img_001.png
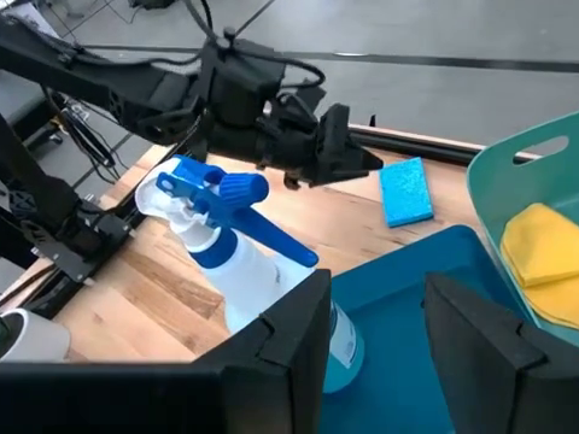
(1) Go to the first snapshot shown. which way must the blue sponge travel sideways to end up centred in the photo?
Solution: left
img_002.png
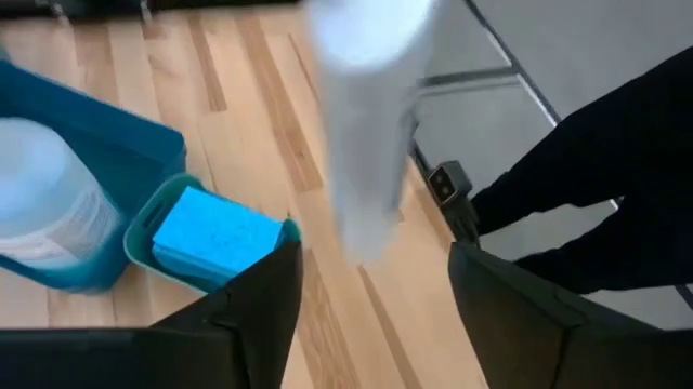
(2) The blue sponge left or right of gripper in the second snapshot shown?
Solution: left
